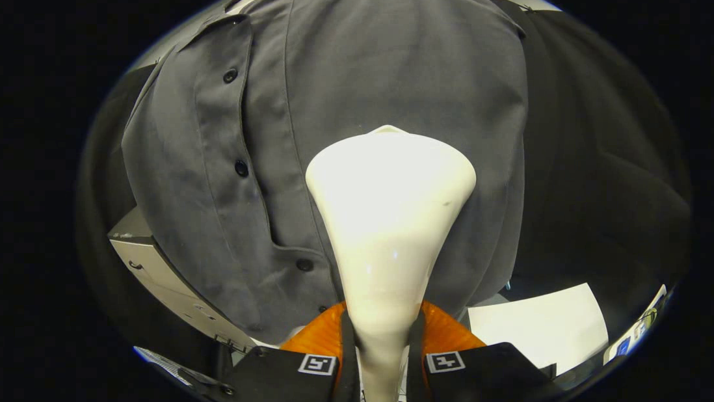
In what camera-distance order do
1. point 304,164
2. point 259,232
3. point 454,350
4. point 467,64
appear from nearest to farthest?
1. point 454,350
2. point 467,64
3. point 304,164
4. point 259,232

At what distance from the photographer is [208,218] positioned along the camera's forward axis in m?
0.184

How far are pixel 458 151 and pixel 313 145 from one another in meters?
0.095

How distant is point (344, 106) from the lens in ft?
0.408

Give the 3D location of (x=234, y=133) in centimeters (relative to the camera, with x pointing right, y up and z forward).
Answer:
(-9.9, 6.3, 14.2)

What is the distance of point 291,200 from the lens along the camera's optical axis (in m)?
0.161

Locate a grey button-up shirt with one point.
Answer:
[378,69]

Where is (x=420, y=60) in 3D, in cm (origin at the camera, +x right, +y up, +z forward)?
(3.3, 9.8, 9.6)

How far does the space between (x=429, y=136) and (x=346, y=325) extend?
132mm

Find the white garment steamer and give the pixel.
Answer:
(387,231)

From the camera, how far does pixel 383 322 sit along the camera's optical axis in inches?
3.60

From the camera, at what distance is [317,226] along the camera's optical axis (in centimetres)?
16.3

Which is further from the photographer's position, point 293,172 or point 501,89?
point 293,172

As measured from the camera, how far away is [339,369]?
0.058m

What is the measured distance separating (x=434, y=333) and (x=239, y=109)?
209mm

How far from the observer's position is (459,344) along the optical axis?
0.067 m

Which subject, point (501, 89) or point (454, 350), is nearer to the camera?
point (454, 350)

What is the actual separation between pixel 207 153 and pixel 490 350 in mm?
252

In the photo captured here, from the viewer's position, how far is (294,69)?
119 millimetres
